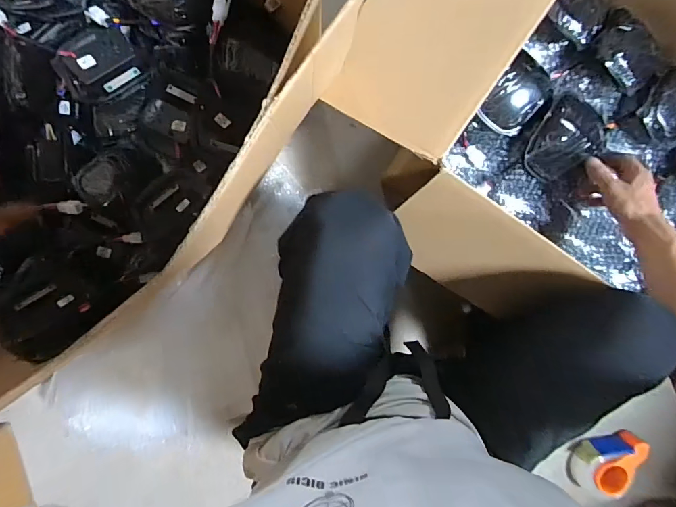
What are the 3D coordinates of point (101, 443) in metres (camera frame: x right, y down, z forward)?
(-0.512, 0.412, 0.842)

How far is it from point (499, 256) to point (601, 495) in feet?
2.58

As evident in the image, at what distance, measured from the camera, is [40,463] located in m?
0.89

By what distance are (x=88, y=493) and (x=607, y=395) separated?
1041 millimetres

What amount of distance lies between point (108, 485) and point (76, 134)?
0.76 m

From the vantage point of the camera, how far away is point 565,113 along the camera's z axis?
0.60m

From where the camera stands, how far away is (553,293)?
56.2 cm

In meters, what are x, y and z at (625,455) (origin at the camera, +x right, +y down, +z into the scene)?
(0.686, 0.481, 0.933)

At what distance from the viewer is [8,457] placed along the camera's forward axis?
863 mm

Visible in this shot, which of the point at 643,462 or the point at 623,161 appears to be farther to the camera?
the point at 643,462

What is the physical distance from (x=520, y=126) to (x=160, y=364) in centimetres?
77.2

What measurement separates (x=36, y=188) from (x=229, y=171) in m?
0.49

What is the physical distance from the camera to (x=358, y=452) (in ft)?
1.18

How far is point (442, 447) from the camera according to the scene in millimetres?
373

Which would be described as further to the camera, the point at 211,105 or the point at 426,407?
the point at 211,105

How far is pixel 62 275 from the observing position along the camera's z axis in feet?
2.07

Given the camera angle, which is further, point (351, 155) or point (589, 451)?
point (589, 451)

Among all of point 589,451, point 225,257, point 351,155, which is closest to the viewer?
point 225,257

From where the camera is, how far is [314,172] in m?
0.84

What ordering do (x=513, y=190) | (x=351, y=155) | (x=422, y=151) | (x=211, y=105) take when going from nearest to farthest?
(x=422, y=151), (x=211, y=105), (x=513, y=190), (x=351, y=155)

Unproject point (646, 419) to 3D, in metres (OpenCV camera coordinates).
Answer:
(0.706, 0.380, 0.896)

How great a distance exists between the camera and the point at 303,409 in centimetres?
49.2

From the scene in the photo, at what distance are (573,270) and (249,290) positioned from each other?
0.58 m
